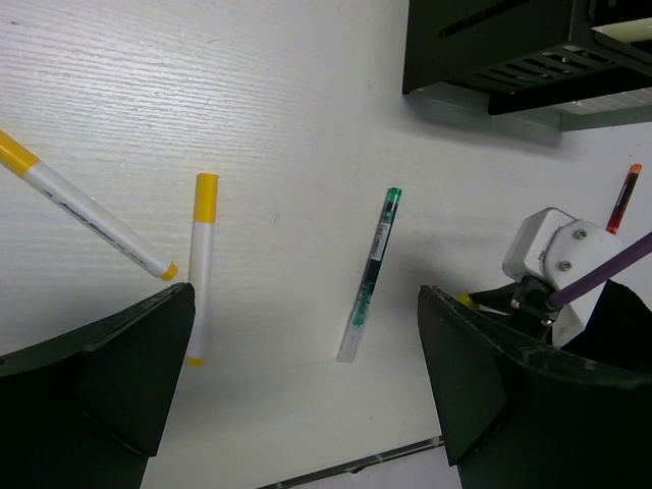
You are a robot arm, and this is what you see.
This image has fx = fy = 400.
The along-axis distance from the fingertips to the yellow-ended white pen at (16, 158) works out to 80 mm.
